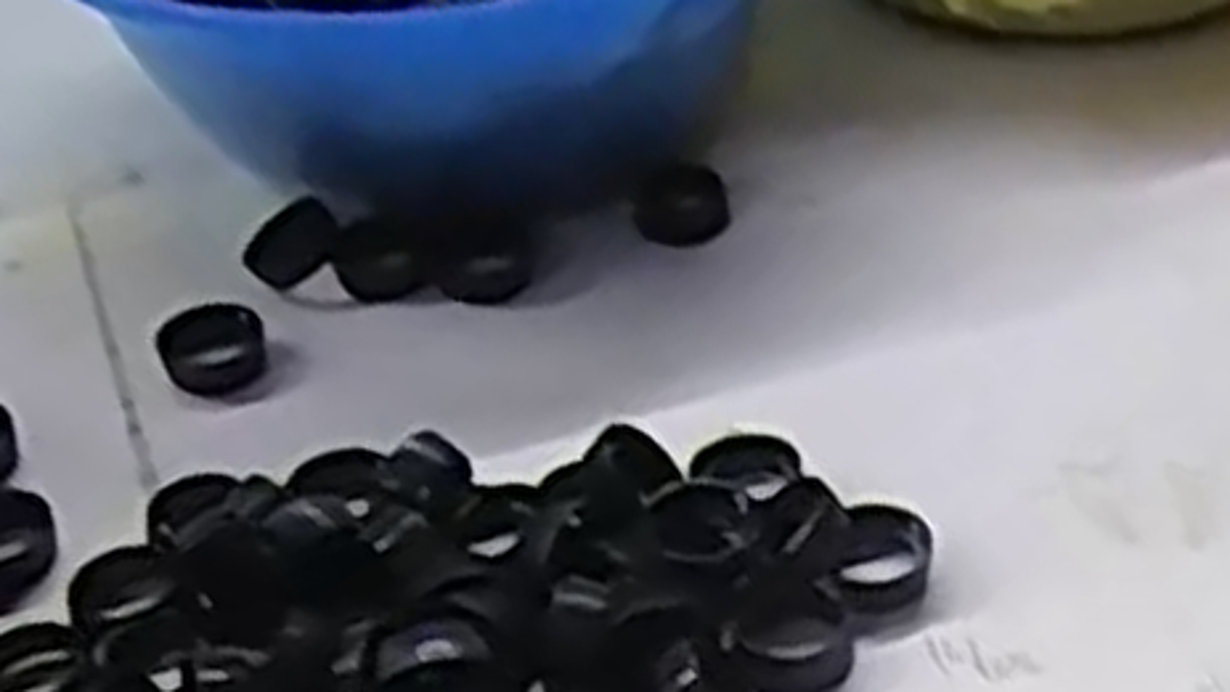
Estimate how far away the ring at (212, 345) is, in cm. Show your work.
Edges: (155, 350), (269, 350)
Physical size ≈ 3.2 cm
Size in the image = 269 - 155 = 114 px
Focal length ≈ 2050 px
Distance from the camera = focal length * physical size / size in the image = 2050 * 3.2 / 114 = 57.5 cm
